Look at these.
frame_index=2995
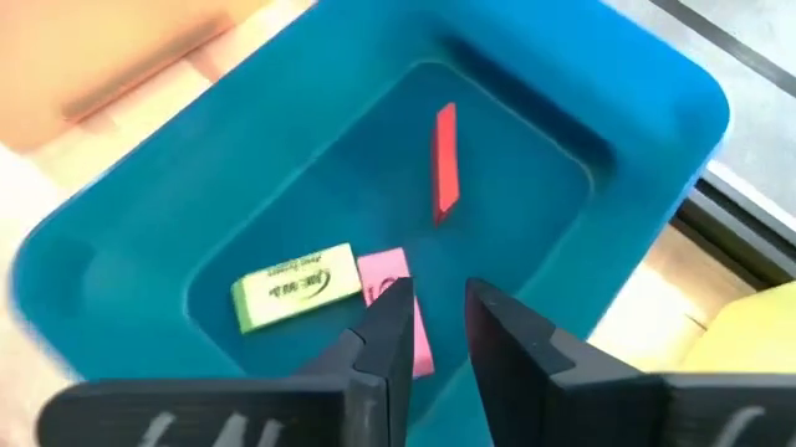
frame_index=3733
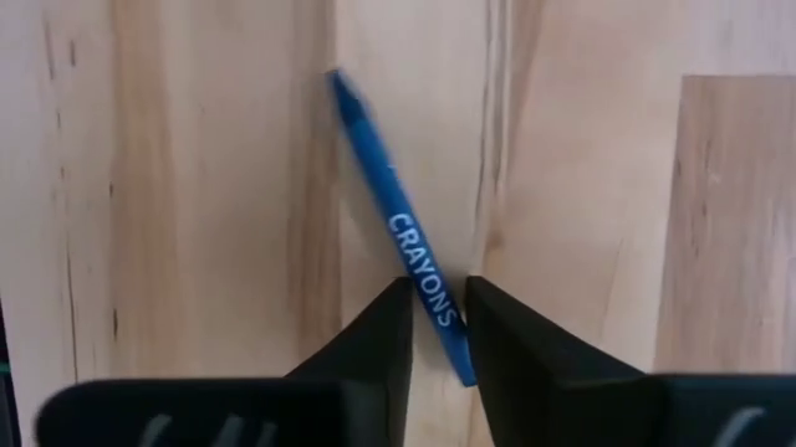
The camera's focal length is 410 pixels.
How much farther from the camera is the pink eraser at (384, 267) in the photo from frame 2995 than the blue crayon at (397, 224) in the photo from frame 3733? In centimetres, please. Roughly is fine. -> 7 centimetres
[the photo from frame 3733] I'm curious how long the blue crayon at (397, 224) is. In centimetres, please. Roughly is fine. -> 9 centimetres
